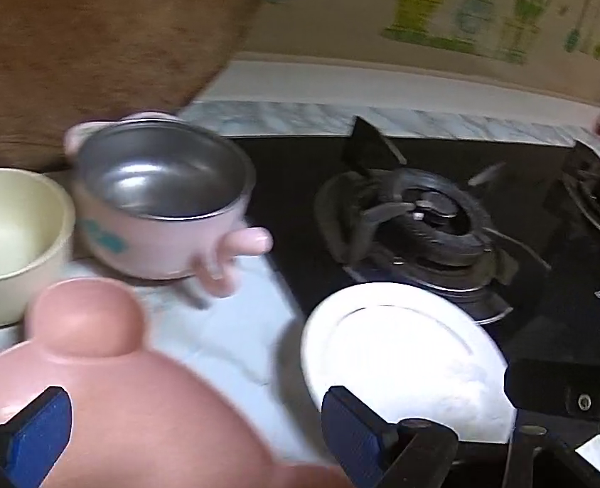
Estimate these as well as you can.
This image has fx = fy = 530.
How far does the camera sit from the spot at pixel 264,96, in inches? Around 24.4 inches
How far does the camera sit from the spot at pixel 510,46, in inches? Around 29.2 inches
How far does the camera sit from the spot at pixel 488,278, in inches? Around 17.5 inches
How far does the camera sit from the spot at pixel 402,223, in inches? Around 16.7 inches
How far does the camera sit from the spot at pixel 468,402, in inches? Around 13.6 inches
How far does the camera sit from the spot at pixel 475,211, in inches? Around 18.5 inches
